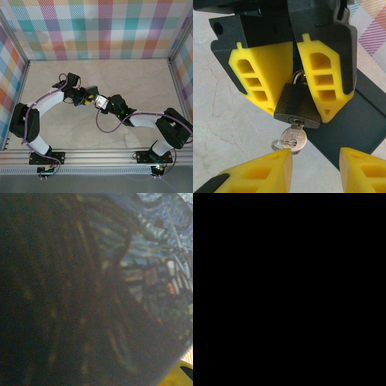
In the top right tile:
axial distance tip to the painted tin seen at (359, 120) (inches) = 1.6
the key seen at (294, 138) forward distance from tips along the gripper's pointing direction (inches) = 0.4
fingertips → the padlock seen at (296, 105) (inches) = 1.4
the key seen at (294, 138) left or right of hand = left
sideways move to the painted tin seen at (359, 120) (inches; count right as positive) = 1.5
